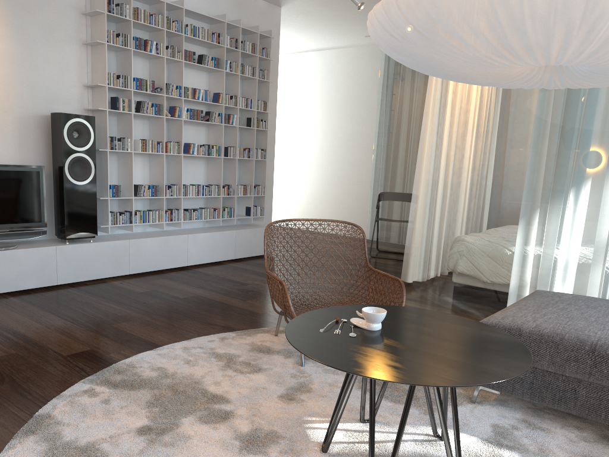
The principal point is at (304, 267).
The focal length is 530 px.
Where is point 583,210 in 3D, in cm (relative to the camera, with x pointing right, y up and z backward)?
(164, 34, -310)

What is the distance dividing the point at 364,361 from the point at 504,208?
2183mm

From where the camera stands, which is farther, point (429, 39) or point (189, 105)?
point (189, 105)

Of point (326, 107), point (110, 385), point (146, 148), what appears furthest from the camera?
point (326, 107)

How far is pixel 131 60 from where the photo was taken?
443cm

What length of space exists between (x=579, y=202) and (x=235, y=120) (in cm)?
354

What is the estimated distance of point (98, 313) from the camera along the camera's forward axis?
350 centimetres

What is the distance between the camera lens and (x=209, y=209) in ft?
17.7

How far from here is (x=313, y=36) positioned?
729cm

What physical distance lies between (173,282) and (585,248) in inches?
123

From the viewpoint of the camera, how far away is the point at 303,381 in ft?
8.42

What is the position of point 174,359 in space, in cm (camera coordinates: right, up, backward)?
(-68, -48, -277)

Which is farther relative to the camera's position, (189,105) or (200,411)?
(189,105)

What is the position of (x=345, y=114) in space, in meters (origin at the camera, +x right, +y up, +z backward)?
(0.61, 2.29, -7.86)

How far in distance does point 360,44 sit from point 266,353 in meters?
6.00

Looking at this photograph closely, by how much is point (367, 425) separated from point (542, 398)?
766mm

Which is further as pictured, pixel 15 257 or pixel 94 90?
pixel 94 90

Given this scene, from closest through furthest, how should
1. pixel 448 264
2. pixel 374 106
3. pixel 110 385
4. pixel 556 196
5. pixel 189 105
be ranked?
pixel 110 385, pixel 556 196, pixel 448 264, pixel 189 105, pixel 374 106

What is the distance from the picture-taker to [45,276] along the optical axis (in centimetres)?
402

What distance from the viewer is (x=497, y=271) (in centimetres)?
345

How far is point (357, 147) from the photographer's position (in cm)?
780

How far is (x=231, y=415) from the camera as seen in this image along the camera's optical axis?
2199mm

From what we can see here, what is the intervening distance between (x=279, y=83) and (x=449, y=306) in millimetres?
6053
